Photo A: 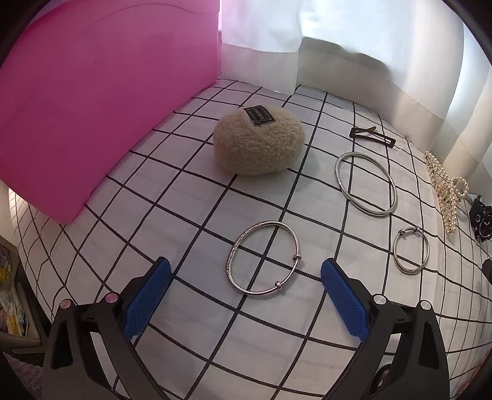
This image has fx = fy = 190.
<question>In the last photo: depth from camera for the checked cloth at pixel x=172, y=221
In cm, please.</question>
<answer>Roughly 13.2 cm.</answer>
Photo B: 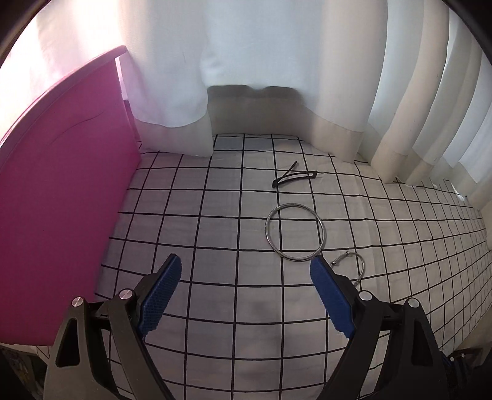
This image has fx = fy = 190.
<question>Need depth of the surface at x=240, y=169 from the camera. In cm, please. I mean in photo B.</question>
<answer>Roughly 25.8 cm.</answer>
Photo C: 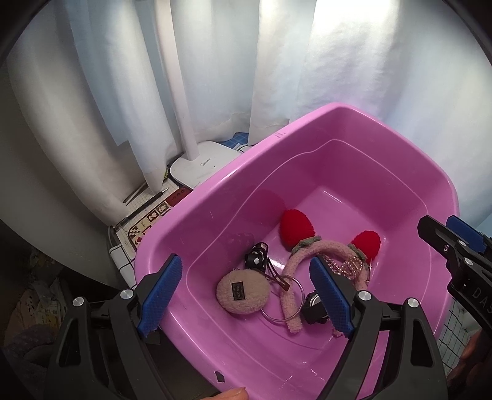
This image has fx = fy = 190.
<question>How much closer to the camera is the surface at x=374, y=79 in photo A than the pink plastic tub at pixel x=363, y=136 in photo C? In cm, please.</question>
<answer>6.0 cm.</answer>
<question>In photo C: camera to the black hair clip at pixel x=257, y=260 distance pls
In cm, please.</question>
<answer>Roughly 26.7 cm.</answer>
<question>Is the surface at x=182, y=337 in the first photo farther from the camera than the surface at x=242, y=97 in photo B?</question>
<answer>Nope.</answer>
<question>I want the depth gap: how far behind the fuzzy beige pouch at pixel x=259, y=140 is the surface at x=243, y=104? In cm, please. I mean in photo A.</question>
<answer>Roughly 8.8 cm.</answer>
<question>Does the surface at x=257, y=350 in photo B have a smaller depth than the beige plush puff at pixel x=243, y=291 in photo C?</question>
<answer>Yep.</answer>
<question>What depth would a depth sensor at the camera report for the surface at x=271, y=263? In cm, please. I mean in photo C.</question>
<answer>Roughly 29.0 cm.</answer>
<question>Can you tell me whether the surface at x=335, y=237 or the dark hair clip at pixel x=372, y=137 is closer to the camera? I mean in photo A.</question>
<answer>The surface at x=335, y=237.</answer>
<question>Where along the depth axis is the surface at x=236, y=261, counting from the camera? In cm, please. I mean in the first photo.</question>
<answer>Roughly 11.8 cm.</answer>
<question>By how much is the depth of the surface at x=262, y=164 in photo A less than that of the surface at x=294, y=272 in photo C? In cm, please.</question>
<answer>15.0 cm.</answer>
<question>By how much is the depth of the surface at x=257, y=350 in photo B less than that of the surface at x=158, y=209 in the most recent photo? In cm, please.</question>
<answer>21.2 cm.</answer>
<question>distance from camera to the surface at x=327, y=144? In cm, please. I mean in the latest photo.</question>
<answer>Roughly 28.2 cm.</answer>
